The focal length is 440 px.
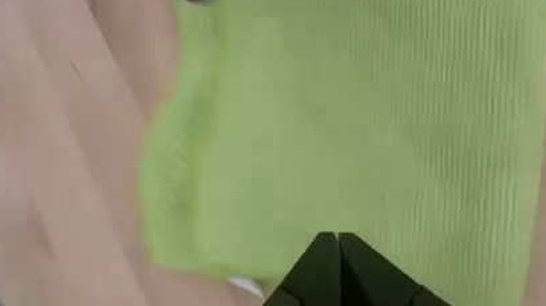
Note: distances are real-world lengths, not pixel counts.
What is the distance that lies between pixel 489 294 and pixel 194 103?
16.2 centimetres

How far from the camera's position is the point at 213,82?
222 mm

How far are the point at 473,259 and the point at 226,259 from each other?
113 millimetres

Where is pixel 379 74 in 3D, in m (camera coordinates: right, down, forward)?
(0.046, -0.034, 0.187)

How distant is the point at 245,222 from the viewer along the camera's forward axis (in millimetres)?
209

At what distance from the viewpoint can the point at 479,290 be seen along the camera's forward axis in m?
0.164

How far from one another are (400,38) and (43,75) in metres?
0.212

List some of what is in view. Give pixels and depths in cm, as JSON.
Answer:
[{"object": "towel", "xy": [386, 107], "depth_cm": 18.5}]

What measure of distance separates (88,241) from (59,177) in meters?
0.043

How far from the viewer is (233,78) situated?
218mm

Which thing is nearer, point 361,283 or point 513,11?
point 361,283

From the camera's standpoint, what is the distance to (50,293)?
25.8 cm

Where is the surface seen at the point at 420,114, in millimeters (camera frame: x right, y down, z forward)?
(62, -16, 179)

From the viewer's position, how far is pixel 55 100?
0.267 m

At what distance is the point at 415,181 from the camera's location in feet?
0.583

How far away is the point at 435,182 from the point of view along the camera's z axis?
0.572 ft

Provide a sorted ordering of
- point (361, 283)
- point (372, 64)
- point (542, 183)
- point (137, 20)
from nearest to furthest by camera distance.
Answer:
1. point (361, 283)
2. point (542, 183)
3. point (372, 64)
4. point (137, 20)

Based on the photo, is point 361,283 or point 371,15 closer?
point 361,283
